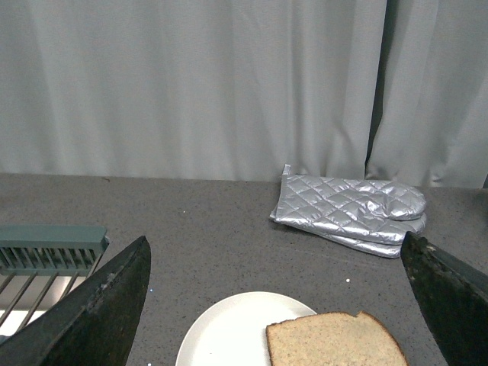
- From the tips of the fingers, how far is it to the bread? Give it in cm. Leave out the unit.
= 28.3
